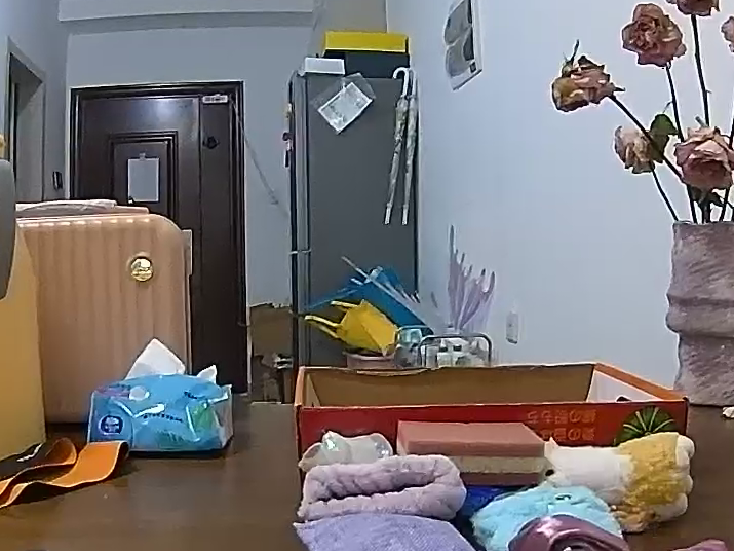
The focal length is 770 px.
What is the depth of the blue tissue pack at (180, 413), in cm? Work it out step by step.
True size ≈ 13.6 cm
Edges: (90, 413), (231, 413)
Size in the image = 231 - 90 = 141 px
Depth = focal length × true size / size in the image = 770 × 13.6 / 141 = 74.3 cm
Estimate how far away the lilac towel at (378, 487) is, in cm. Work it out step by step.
True size ≈ 10.3 cm
Edges: (303, 488), (464, 487)
Size in the image = √((464 - 303)² + (488 - 487)²) = 161 px
Depth = focal length × true size / size in the image = 770 × 10.3 / 161 = 49.3 cm
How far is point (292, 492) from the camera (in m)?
0.61
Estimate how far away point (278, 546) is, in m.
0.49
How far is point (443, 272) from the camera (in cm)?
310.5
